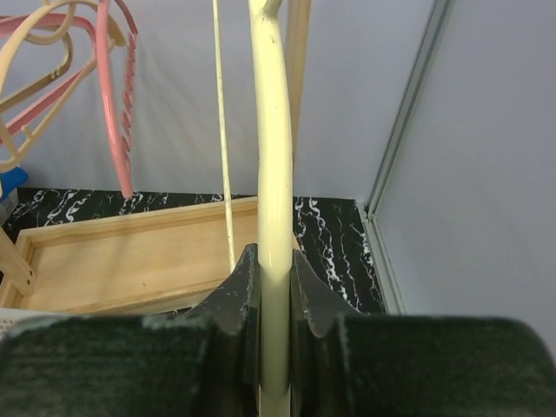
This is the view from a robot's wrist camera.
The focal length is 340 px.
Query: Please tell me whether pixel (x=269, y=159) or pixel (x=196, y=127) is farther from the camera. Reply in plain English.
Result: It's pixel (x=196, y=127).
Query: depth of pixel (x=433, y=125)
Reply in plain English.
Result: 642 millimeters, roughly.
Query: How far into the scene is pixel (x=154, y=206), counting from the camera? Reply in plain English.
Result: I'd say 863 millimeters.
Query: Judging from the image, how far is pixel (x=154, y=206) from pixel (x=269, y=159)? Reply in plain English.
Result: About 810 millimeters.
